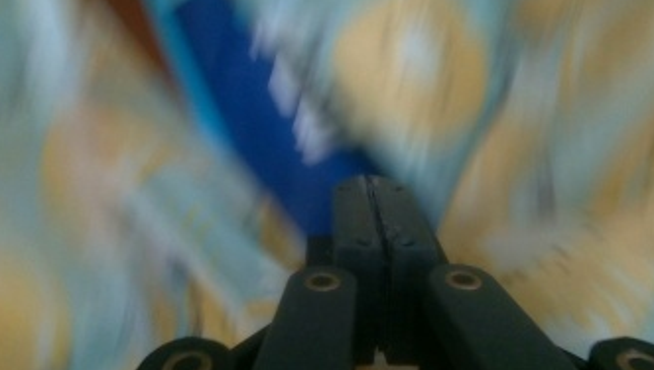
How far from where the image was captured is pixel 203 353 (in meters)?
0.06

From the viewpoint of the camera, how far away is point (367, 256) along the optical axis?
3.05 inches

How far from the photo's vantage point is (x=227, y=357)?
0.06 m

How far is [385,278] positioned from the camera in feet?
0.26

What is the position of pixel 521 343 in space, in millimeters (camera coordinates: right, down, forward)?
(25, 21, 56)

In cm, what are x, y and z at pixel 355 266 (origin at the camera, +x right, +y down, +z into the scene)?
(0.5, 1.5, 7.8)

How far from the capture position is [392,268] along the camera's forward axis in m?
0.08

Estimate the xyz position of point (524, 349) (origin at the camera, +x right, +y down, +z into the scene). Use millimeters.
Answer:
(25, 21, 55)

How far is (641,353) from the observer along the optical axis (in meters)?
0.06

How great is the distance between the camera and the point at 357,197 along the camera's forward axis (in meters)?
0.10

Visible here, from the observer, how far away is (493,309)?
0.06 m

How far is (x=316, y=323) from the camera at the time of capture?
6.0cm
